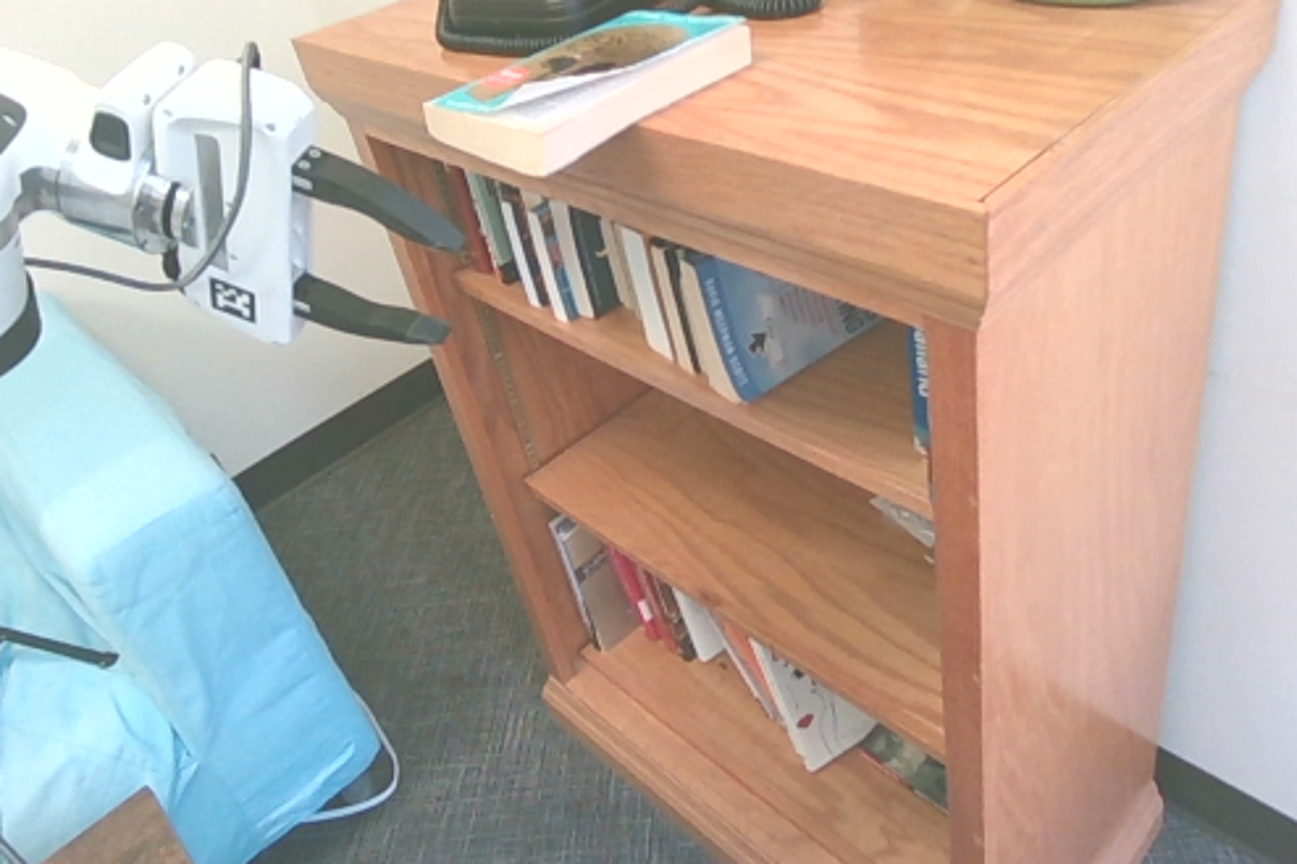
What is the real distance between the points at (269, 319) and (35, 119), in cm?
17.2
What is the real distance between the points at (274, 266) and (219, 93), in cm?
12.0
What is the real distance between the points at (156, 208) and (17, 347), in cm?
11.9
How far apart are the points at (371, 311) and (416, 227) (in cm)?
9.4
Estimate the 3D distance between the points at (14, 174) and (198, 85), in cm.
11.4
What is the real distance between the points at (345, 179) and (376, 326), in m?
0.11
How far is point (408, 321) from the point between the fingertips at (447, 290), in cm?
4.5
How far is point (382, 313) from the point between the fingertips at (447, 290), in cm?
5.6
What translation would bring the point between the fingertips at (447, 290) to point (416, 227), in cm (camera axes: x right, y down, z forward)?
-0.7, -3.6, -4.3
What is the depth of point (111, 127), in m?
0.57
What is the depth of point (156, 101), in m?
0.56
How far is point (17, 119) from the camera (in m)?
0.56
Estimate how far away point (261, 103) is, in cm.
55.8
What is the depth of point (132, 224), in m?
0.60
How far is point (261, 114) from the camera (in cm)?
55.4
